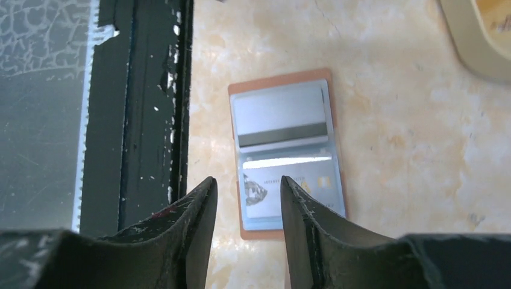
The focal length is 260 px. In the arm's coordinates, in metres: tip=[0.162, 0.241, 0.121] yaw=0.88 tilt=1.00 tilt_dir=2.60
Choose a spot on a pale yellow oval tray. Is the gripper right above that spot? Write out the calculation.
Pale yellow oval tray: pixel (478, 18)
Spot straight below the gripper: (274, 180)
Gap right in the image ≈ 0.158 m
Gap up in the image ≈ 0.120 m
Image right, in the arm's axes = (cos(yaw), sin(yaw)) = (cos(0.88), sin(0.88)) = (0.637, 0.771)
Image up, in the arm's axes = (-sin(yaw), cos(yaw)) = (-0.771, 0.637)
Move = gap right × image right + gap up × image up = 0.158 × (0.637, 0.771) + 0.120 × (-0.771, 0.637) = (0.008, 0.198) m
New position = tip + move = (0.162, 0.241) + (0.008, 0.198) = (0.170, 0.439) m
Distance to move = √(0.008² + 0.198²) = 0.198 m
Lined up (within 0.02 m)? 0.198 ≥ 0.02, so no
